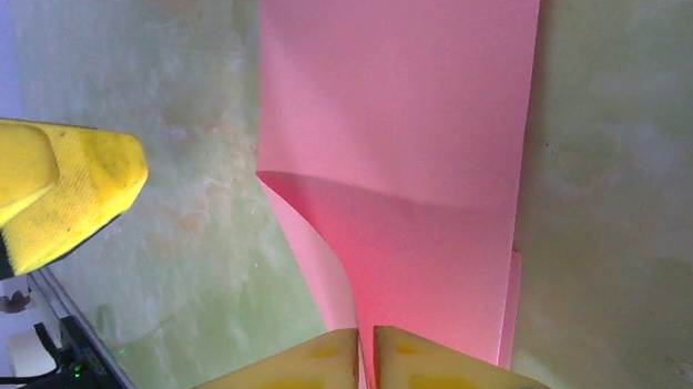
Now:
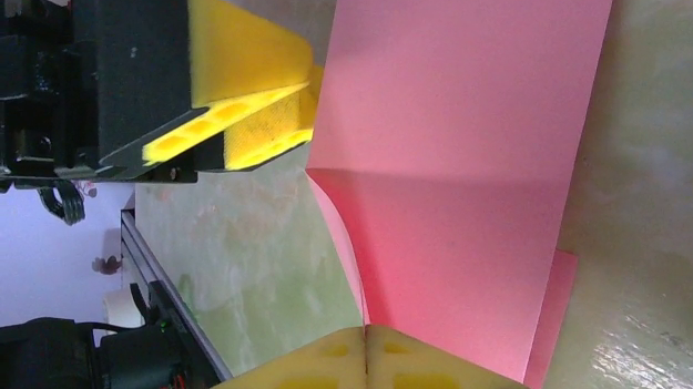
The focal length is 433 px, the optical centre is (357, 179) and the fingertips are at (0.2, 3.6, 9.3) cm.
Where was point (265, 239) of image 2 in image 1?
[179, 264]
